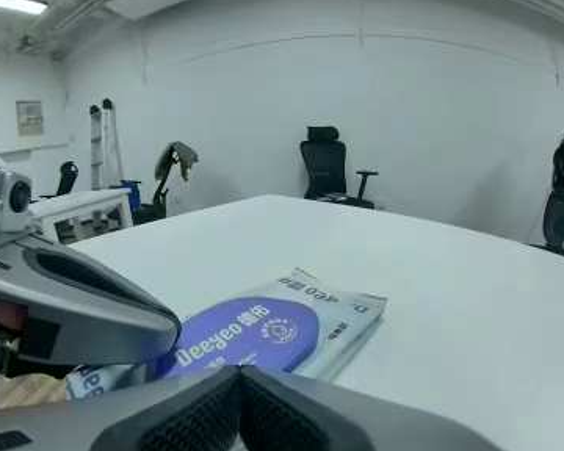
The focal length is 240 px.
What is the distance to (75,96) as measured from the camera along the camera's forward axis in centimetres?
254.1

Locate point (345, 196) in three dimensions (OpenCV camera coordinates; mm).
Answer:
(633, -290, 2368)

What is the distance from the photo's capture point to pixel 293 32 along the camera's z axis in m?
2.094

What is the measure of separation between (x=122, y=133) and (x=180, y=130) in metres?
0.921

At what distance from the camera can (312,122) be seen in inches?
92.67

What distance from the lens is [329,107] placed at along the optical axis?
2.287 meters

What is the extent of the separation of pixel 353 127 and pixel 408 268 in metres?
2.306

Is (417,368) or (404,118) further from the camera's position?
(404,118)

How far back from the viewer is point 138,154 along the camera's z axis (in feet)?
8.807

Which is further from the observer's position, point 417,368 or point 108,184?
point 108,184

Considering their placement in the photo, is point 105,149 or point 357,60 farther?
point 105,149

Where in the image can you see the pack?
[281, 331]

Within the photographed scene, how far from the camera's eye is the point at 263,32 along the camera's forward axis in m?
2.123

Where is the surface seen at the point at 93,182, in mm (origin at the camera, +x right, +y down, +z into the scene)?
(-2626, -676, 2693)

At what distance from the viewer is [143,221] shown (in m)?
2.184

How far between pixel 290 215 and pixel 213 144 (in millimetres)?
2303

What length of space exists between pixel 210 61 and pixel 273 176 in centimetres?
146.1

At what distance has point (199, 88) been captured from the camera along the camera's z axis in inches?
93.34
